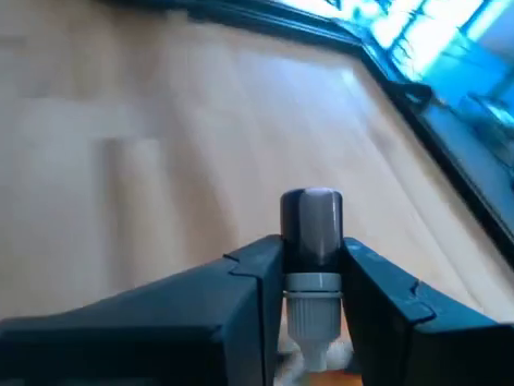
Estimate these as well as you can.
Per the wrist feed, pointing the jaws at the cap at pixel [314, 216] needs a move up.
